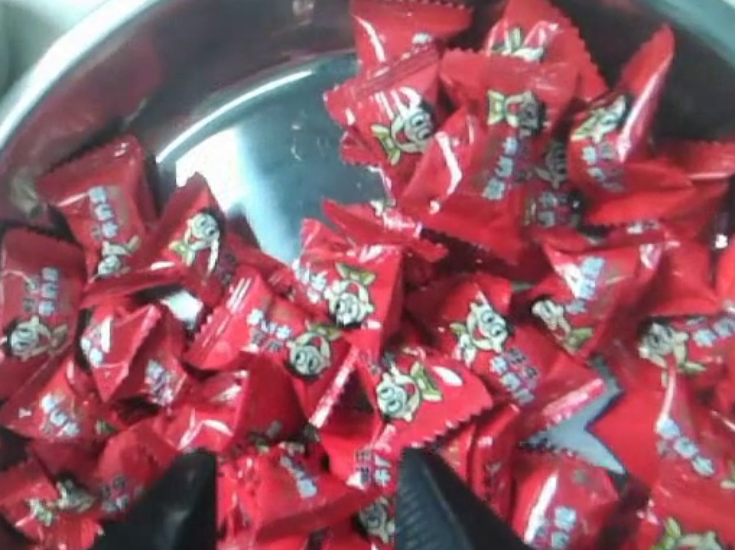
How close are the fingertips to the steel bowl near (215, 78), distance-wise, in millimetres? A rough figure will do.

The fingertips are 124 millimeters from the steel bowl.

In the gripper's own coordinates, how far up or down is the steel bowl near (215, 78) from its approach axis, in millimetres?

Go 63 millimeters up.

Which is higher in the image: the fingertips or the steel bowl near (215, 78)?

In the image, the steel bowl near (215, 78) appears higher than the fingertips.

